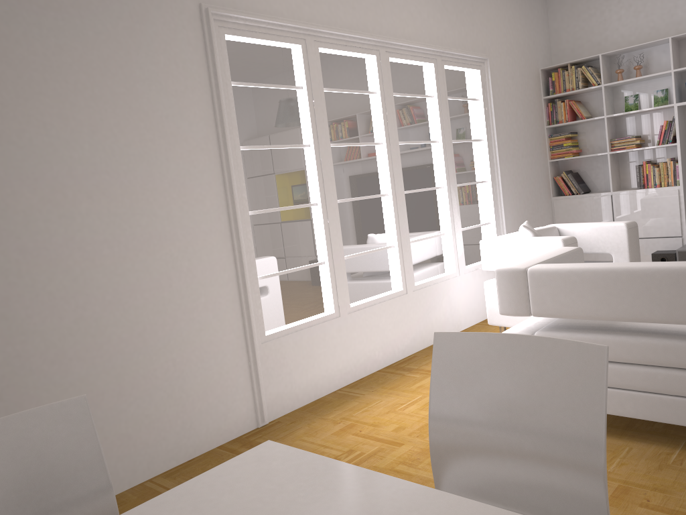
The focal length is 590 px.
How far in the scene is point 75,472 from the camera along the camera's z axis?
142 cm

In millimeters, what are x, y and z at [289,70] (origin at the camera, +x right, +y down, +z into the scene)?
(-361, -1170, 3976)

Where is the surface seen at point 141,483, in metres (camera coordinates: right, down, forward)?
(-1.04, 1.22, 3.06)

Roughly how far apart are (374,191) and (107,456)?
103 inches

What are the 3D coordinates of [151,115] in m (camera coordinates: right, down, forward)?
(-1.02, -0.69, 3.17)

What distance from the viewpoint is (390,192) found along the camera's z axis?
4685 mm

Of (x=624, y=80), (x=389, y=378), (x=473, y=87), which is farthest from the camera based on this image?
(x=624, y=80)

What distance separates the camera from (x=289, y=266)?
12.9 ft

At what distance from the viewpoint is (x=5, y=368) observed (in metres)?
2.61

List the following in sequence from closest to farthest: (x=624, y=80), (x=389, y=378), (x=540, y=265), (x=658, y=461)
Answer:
(x=658, y=461) < (x=540, y=265) < (x=389, y=378) < (x=624, y=80)

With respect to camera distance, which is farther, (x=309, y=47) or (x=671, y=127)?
(x=671, y=127)

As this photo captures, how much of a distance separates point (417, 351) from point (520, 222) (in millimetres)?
2180

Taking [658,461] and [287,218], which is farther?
[287,218]

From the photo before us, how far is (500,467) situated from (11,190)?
2.34 meters

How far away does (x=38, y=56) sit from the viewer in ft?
9.05

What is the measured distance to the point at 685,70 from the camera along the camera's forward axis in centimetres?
583

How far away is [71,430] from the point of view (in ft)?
4.73

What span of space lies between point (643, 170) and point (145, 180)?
206 inches

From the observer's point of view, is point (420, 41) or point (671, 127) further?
point (671, 127)

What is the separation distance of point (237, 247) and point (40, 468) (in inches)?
87.2

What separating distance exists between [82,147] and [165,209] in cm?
53

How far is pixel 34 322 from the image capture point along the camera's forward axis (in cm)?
271

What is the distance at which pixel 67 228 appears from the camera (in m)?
2.83
